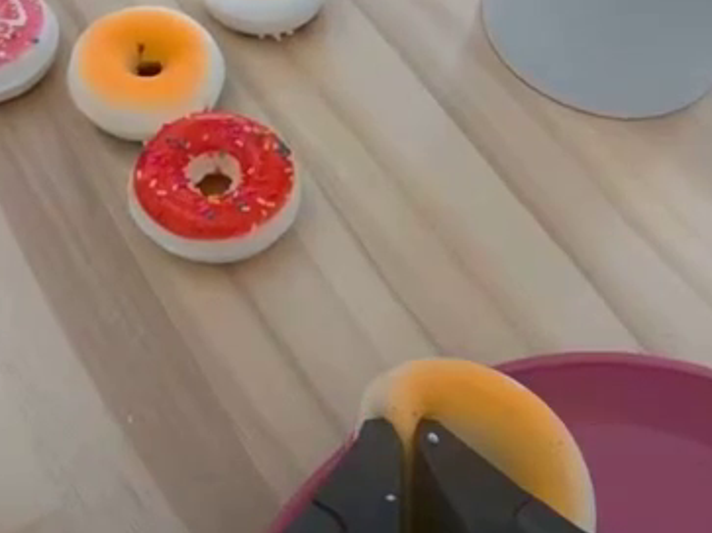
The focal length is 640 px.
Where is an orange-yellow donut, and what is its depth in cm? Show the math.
Position in the image: (146, 59)
Edge pixels: (73, 101), (210, 37)
Apparent span = √((210 - 73)² + (101 - 37)²) = 151 px
Actual span ≈ 4.7 cm
Distance from the camera = focal length × actual span / apparent span = 640 × 4.7 / 151 = 19.9 cm
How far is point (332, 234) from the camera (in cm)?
19.8
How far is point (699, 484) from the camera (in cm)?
16.4
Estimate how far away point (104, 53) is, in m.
0.198
